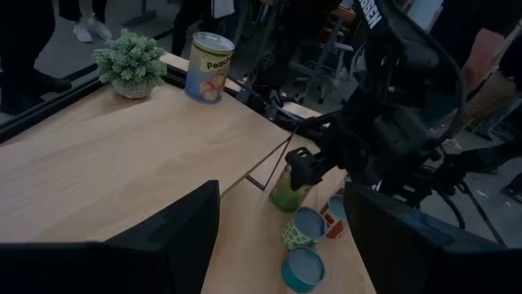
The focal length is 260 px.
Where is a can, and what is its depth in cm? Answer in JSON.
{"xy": [213, 47], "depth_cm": 40.9}
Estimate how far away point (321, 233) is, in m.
0.445
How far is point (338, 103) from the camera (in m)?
3.478
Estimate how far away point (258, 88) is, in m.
0.703
